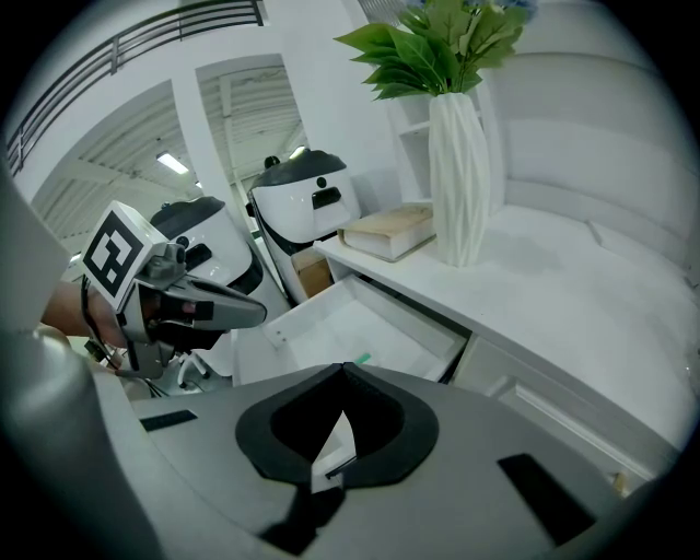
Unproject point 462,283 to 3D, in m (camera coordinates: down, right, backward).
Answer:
(0.004, 0.137, -0.177)

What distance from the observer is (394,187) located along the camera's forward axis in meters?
0.807

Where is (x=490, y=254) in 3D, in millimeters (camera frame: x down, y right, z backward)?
(-41, 218, -206)

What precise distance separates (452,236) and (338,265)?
1.073 feet

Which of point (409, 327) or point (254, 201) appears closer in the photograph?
point (409, 327)

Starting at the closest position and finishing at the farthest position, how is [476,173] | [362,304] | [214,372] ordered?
[476,173] < [362,304] < [214,372]

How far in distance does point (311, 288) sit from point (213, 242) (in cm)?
47.9

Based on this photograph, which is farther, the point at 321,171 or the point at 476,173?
the point at 321,171

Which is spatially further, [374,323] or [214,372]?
[214,372]

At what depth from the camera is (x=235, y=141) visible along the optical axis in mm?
2309

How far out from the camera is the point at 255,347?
0.985ft

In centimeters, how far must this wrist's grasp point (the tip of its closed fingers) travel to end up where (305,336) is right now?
36.8

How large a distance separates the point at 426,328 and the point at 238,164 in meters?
5.061

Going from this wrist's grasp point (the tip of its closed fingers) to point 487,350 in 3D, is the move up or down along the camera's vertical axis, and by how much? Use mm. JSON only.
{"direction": "down", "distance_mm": 20}

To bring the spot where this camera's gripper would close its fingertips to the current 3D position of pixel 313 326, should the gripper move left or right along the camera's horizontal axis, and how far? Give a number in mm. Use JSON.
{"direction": "left", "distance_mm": 93}

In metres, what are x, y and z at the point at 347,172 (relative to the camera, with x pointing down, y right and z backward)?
(-0.590, -0.004, -0.806)

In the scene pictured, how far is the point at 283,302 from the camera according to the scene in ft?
3.128

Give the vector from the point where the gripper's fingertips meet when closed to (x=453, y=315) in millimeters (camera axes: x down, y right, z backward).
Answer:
(-17, 117, -48)

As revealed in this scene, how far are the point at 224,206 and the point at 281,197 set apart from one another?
0.935 ft

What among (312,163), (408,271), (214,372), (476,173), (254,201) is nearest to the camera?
(476,173)

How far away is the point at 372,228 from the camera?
278 mm

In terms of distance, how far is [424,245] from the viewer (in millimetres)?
276

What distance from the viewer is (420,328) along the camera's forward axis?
300 mm

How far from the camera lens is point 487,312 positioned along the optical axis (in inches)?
5.30

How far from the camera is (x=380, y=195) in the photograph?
91.3 cm

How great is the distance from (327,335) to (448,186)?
405 mm

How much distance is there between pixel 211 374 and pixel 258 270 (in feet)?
3.512
